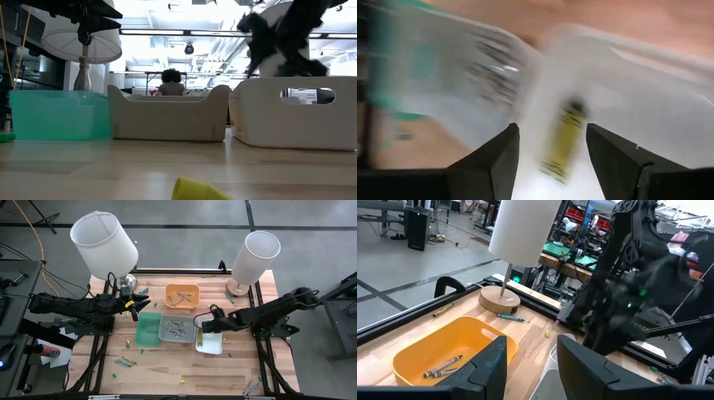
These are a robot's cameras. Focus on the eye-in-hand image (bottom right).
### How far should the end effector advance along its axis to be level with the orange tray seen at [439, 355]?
I'd say 25.1 cm.

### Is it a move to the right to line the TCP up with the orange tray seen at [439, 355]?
No.

